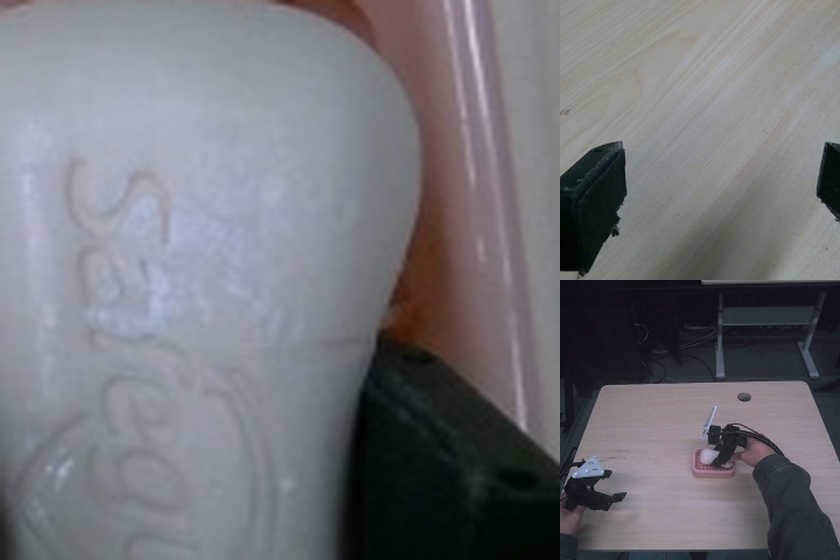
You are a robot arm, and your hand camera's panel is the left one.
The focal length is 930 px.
- farther item, the surface at (92, 237) vs the surface at (399, 23): surface at (399, 23)
- larger camera distance the surface at (549, 412) or the surface at (100, 241): surface at (549, 412)
- camera depth of the surface at (335, 327) (cm): 7.8
